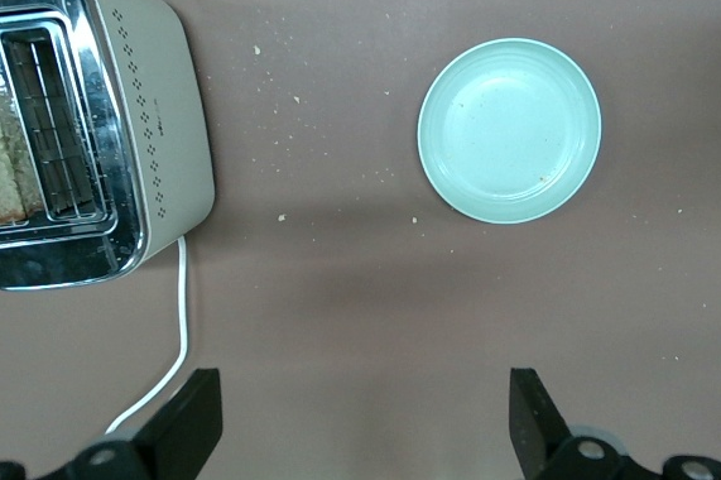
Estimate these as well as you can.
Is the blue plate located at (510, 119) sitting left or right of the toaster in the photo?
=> right
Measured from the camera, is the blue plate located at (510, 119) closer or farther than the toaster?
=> farther
